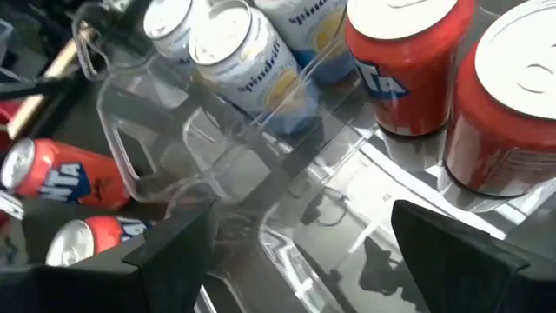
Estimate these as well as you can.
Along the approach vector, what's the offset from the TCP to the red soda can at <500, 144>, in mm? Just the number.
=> 18
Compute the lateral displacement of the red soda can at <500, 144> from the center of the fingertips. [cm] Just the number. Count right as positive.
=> +8.5
